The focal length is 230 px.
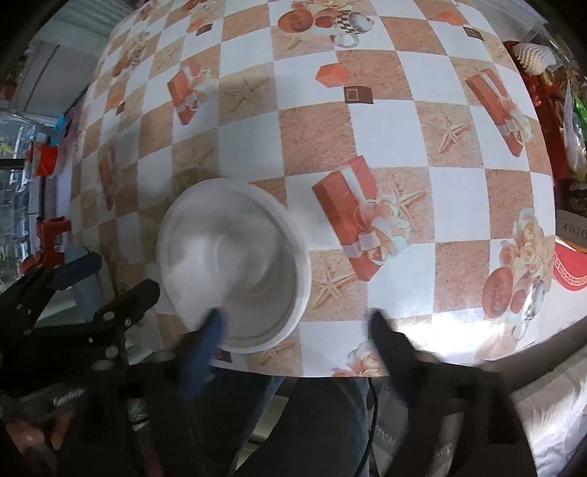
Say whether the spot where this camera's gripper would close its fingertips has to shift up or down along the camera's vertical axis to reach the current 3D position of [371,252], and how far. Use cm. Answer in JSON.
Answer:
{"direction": "up", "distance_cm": 3.4}

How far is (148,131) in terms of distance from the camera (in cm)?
21.5

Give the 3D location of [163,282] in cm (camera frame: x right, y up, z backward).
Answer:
(-11.6, -2.8, -17.3)

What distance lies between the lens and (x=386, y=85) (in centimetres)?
15.7

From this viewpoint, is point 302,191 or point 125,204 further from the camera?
point 125,204

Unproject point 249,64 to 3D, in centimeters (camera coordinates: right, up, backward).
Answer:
(-5.0, 19.9, -17.9)

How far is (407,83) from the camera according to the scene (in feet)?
0.497

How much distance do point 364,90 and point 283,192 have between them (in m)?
0.125

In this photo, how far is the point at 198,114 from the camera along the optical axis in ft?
0.652

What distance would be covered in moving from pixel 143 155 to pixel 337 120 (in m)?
0.234

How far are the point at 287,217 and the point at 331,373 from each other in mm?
166

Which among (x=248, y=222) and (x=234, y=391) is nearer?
(x=248, y=222)

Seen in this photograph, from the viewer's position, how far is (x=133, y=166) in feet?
0.743

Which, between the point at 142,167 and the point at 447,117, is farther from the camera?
the point at 142,167

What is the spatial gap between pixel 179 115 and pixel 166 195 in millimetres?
96

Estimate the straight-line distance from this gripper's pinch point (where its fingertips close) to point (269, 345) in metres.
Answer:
0.047

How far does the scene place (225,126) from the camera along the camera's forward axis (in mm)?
194

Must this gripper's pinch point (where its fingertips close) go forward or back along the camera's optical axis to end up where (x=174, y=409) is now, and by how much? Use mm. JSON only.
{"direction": "back", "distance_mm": 79}

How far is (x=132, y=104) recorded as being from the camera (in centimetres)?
21.7

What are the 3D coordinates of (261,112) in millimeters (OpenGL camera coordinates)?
(-32, 131, -185)

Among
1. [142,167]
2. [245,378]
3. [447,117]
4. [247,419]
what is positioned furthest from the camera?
[245,378]

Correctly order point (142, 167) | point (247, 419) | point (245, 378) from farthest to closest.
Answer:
point (245, 378) → point (247, 419) → point (142, 167)

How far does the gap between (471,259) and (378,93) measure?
6.87 inches

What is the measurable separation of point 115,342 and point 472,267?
0.269 m

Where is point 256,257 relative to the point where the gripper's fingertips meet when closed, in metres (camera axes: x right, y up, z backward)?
(-0.037, 0.031, -0.074)

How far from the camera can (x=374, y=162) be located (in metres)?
0.172

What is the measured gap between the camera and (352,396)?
0.300m
